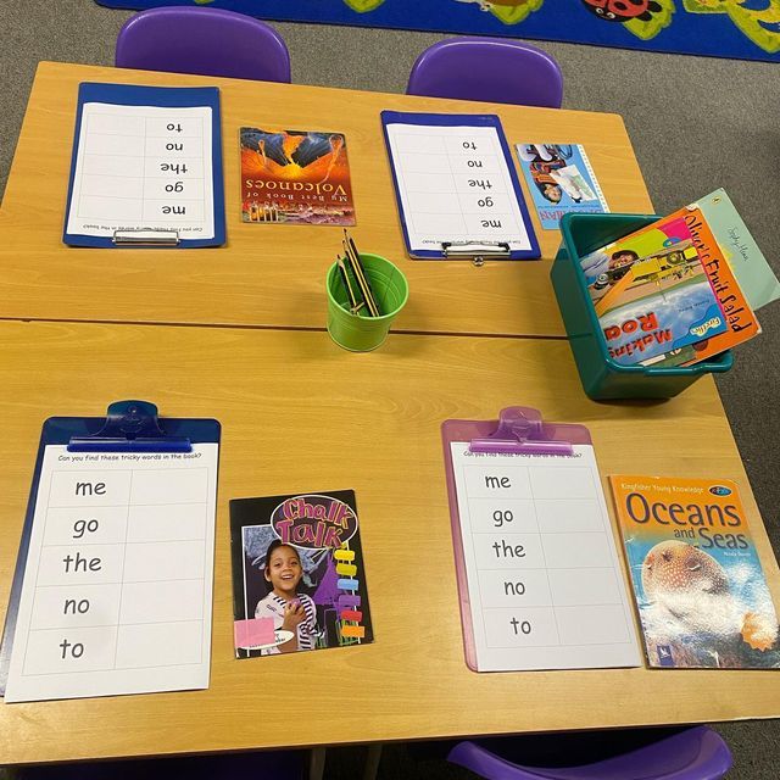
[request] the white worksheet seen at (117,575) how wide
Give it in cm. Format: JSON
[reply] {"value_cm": 20.7}
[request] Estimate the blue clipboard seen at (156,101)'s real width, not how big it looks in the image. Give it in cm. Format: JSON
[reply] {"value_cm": 23.2}
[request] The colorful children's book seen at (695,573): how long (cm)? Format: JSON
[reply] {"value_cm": 25.0}
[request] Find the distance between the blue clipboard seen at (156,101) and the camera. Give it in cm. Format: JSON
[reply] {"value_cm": 155.1}
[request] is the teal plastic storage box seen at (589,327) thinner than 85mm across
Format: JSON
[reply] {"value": false}
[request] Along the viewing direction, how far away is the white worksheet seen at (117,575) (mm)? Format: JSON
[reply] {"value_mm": 1168}
